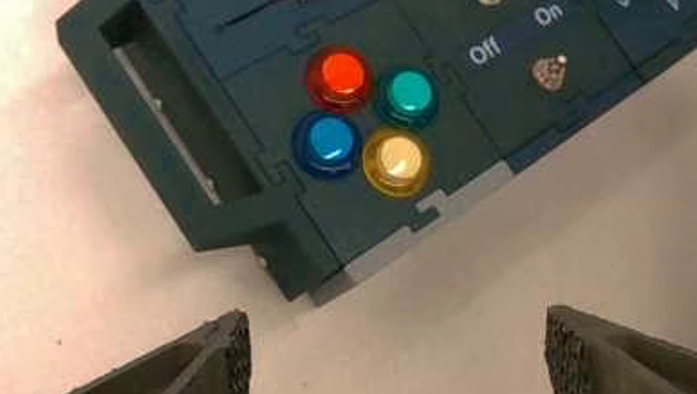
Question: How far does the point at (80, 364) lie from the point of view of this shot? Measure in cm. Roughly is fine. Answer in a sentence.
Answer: The camera sees the point at (80, 364) at a depth of 39 cm.

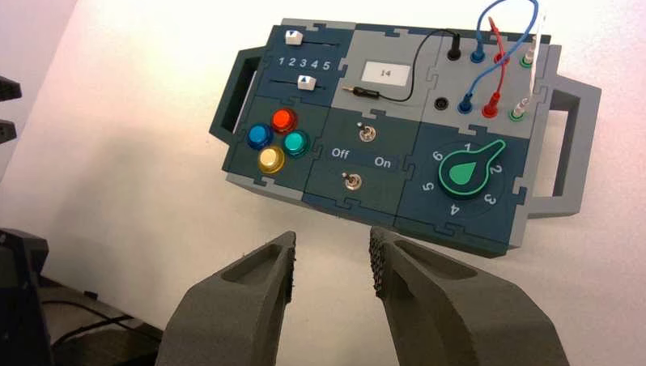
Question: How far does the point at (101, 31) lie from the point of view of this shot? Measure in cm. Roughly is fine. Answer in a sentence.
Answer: The camera sees the point at (101, 31) at a depth of 68 cm.

